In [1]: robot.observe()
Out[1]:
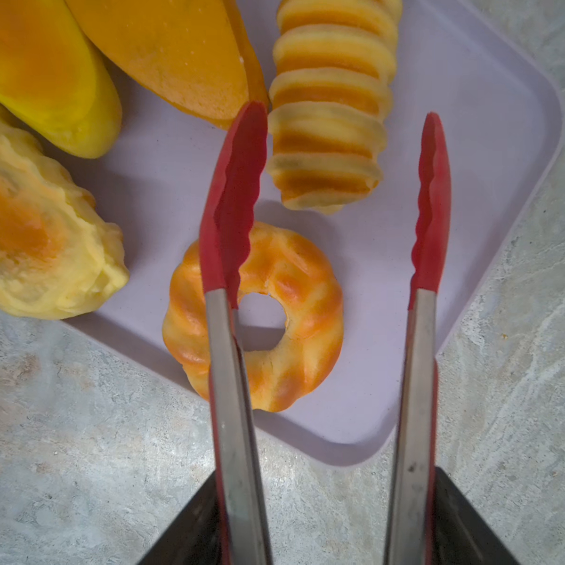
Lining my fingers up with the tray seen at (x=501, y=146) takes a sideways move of 11.7 cm right.
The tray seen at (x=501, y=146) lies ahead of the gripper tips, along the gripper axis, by 16.5 cm.
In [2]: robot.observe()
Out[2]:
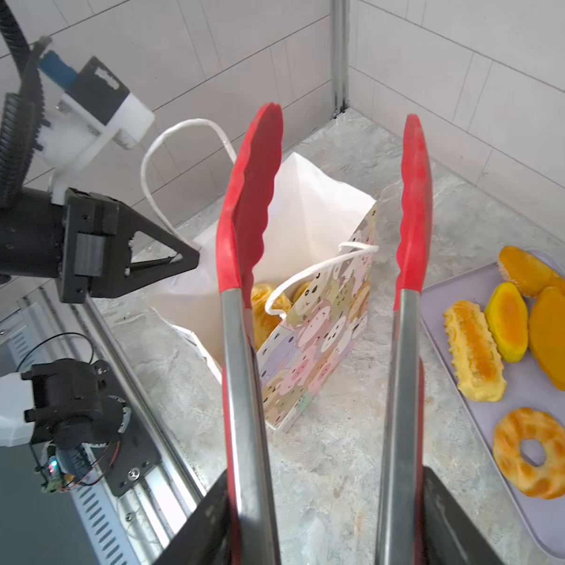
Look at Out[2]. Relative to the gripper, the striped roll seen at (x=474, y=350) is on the right.
